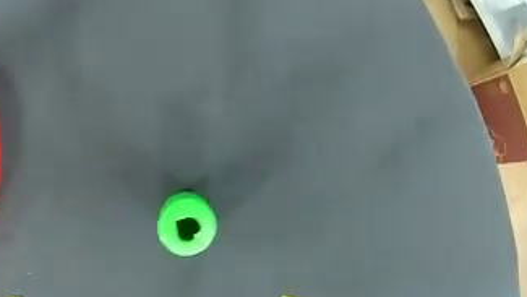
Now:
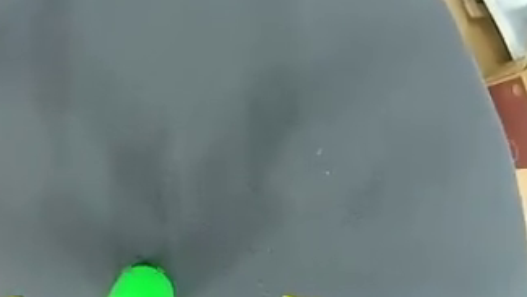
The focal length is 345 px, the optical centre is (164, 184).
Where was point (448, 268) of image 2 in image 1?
[434, 217]
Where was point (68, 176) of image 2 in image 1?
[120, 130]
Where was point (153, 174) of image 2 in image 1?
[192, 128]
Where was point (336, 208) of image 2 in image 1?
[338, 159]
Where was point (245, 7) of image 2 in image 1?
[262, 2]
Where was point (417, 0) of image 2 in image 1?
[398, 0]
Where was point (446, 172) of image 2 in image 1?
[426, 136]
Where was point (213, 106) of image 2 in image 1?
[239, 76]
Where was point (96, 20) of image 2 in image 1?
[143, 7]
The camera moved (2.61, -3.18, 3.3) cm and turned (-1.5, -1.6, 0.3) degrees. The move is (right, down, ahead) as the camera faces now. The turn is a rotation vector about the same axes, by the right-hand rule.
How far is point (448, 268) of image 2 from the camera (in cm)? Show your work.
Match in image 1: (434, 217)
Lens distortion: too large to triangulate
Depth by eye ≈ 14.4 cm
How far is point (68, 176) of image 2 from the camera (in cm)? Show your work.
Match in image 1: (120, 130)
Lens distortion: small
With the camera's turn undone = (120, 130) rotated by (1.5, 1.6, -0.3) degrees = (129, 121)
Shift in x = 129 − 68 = 61 px
Pixels from centre = 129 − 164 = -35 px
Depth = (focal length × move right − pixels from centre × move ahead) ÷ shift = (345 × 2.61 − (-35) × 3.3) ÷ 61 = (900.45 − (-115.5)) ÷ 61 = 1015.95 ÷ 61 = 16.7 cm
